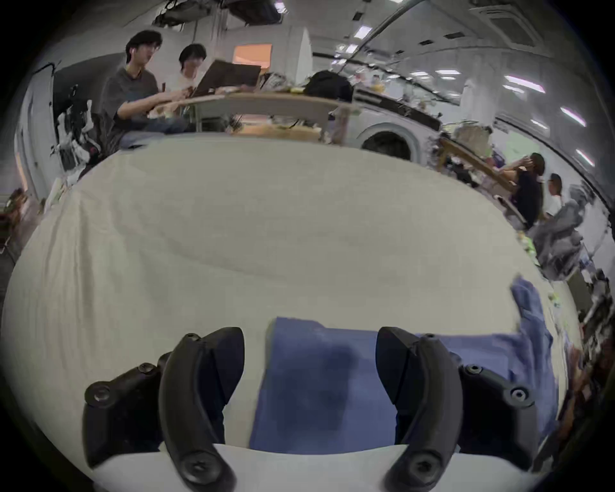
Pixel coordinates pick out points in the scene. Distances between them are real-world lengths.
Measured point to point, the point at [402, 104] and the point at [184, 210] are 42.9 inches apart.
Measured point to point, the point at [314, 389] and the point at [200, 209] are 8.8 inches apart.
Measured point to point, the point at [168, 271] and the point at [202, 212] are 3.4 inches apart.
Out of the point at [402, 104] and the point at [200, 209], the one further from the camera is the point at [402, 104].
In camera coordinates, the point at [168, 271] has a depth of 5.5 inches.
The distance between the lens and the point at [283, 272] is 6.4 inches.
